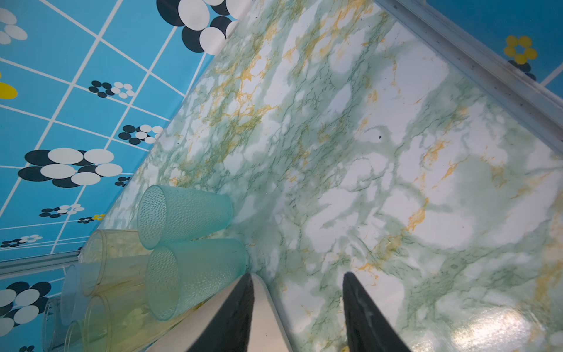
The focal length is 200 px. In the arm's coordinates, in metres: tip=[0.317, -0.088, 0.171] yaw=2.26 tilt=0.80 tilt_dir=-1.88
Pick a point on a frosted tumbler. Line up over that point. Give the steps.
Frosted tumbler: pixel (180, 214)
Spot straight below the gripper: (361, 238)
Error right in the picture ≈ -0.212 m
Error up in the picture ≈ 0.026 m
Picture right, in the arm's axes = (cos(yaw), sin(yaw)) = (cos(2.26), sin(2.26)) = (-0.636, 0.772)
Picture up, in the arm's axes = (-sin(yaw), cos(yaw)) = (-0.772, -0.636)
Move = error right · picture right + error up · picture up = -0.212 · (-0.636, 0.772) + 0.026 · (-0.772, -0.636) = (0.115, -0.180) m
Goal = tip + move = (0.317, -0.088) + (0.115, -0.180) = (0.432, -0.268) m
Distance to move = √(0.115² + (-0.180)²) = 0.214 m
Lined up before the move (within 0.02 m)? 0.214 ≥ 0.02, so no
